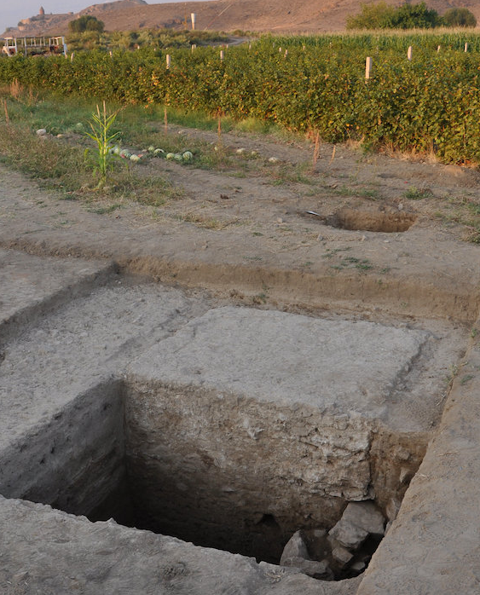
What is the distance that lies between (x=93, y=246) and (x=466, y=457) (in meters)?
3.88

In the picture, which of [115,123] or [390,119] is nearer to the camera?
[390,119]

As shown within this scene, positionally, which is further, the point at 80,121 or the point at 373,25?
the point at 373,25

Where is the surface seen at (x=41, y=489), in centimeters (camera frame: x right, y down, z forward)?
(-104, 101, 376)

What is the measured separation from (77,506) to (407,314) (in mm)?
2588

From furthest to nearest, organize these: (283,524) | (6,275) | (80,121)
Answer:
(80,121) > (6,275) > (283,524)

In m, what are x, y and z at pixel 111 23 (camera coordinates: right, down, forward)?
(-11.73, -24.98, 64.01)

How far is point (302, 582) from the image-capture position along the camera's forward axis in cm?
274

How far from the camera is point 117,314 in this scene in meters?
5.15

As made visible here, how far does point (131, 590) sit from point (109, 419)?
172 cm

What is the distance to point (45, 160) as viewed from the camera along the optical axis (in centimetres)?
930

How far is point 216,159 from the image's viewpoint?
969 cm

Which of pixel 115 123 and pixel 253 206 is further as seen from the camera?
pixel 115 123

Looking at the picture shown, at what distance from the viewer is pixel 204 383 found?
4.05 metres

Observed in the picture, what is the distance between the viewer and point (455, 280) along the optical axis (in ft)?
16.8

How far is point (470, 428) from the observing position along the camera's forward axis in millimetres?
3393

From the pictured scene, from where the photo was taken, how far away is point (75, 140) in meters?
11.2

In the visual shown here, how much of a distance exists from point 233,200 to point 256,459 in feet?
13.3

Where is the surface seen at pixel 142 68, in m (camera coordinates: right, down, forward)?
(-2.11, -4.97, 15.27)

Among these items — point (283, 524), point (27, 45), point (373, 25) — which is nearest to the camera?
point (283, 524)

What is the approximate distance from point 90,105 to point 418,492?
13970 millimetres

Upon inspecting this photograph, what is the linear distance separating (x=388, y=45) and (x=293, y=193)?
17.3 metres

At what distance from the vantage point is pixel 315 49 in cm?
2047
